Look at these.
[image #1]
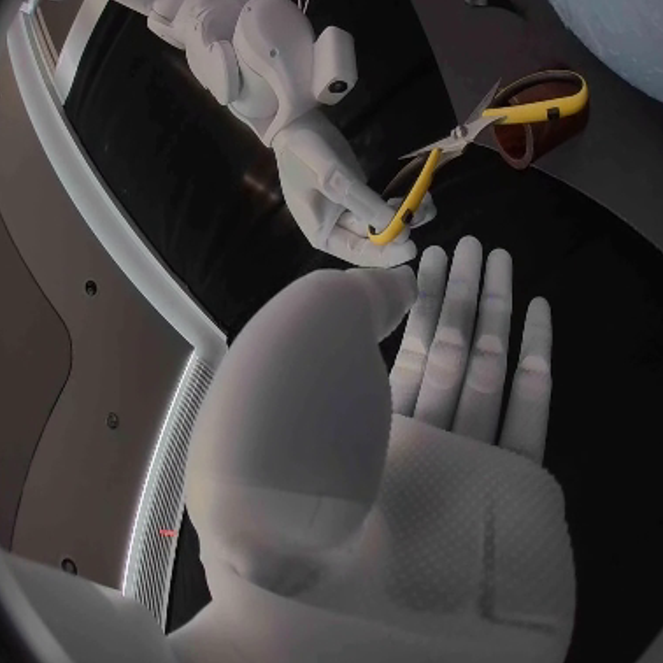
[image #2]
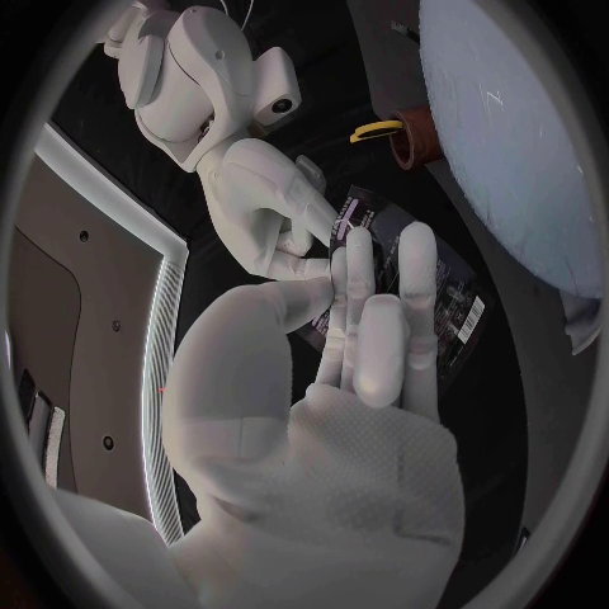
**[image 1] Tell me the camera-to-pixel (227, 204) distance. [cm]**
~111 centimetres

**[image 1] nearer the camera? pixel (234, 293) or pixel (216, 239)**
Pixel (216, 239)

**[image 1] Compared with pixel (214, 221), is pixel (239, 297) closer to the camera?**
No

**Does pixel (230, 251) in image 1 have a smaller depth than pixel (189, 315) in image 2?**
No

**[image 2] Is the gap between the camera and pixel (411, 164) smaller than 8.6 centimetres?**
No

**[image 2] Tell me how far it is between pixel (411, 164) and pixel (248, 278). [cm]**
~83 centimetres

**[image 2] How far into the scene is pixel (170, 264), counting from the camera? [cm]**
~119 centimetres

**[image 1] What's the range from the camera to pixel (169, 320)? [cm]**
~127 centimetres

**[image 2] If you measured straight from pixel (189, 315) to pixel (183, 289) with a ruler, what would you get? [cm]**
~28 centimetres

